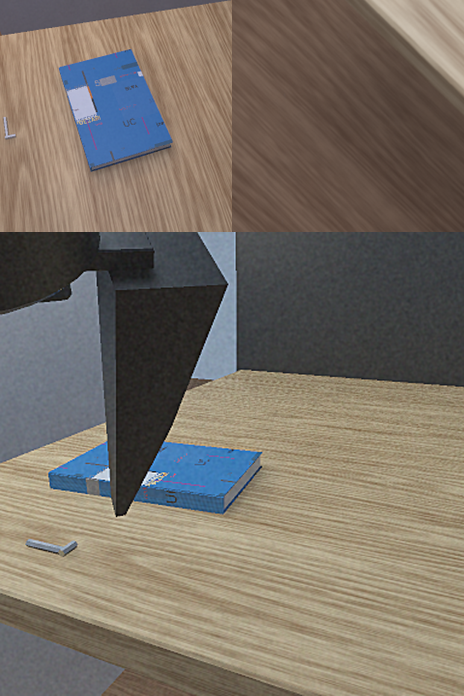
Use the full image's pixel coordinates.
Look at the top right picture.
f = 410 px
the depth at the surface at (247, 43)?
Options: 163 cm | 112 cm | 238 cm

112 cm

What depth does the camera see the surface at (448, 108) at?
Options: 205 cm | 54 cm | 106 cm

106 cm

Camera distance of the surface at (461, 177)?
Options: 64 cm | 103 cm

103 cm

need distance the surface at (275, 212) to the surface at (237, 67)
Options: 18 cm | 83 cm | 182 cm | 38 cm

38 cm

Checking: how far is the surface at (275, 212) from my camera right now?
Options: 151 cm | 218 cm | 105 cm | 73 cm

105 cm

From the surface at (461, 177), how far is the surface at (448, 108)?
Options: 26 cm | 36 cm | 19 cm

19 cm

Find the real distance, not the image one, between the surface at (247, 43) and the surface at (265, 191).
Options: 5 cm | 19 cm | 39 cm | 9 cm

39 cm

